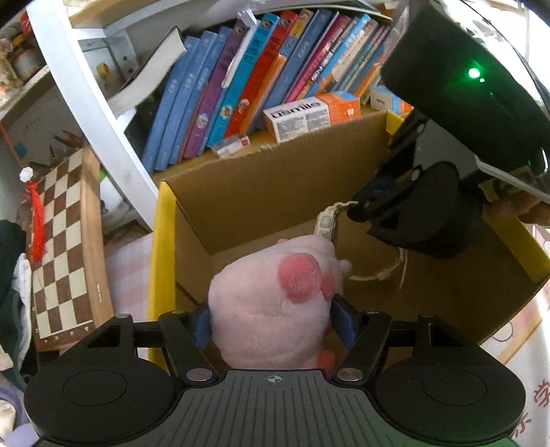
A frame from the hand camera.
**How far into the scene is the pink plush pig at (x=275, y=305), counting from the camera? A rough figure will do.**
I'd say 107 millimetres.

**How far into the scene is the spot at pixel (x=227, y=176), counting from the camera? A rough figure will do.**
I'd say 229 millimetres.

**How far into the scene is the spot at pixel (x=106, y=280), counting from the camera? A rough figure will do.**
I'd say 269 millimetres.

**How far into the scene is the spot at pixel (x=301, y=226), counting from the camera? A rough figure will do.**
I'd say 299 millimetres.

**How far into the scene is the spot at pixel (x=238, y=176), counting from the camera? A rough figure will do.**
I'd say 232 millimetres.

**How far into the scene is the spot at pixel (x=340, y=128), counting from the camera? A rough figure will do.**
I'd say 224 millimetres.

**Find out if the spot at pixel (x=267, y=115) is farther than 710 millimetres from the camera**
no

